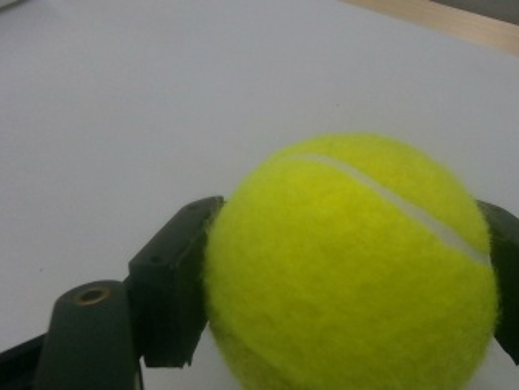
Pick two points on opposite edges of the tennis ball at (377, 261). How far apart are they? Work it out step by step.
True span: about 5.8 cm
Edge pixels: (206, 261), (488, 261)
Span in the image = 488 - 206 = 282 px
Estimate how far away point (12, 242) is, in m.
0.162
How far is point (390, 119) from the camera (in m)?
0.220
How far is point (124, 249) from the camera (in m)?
0.162
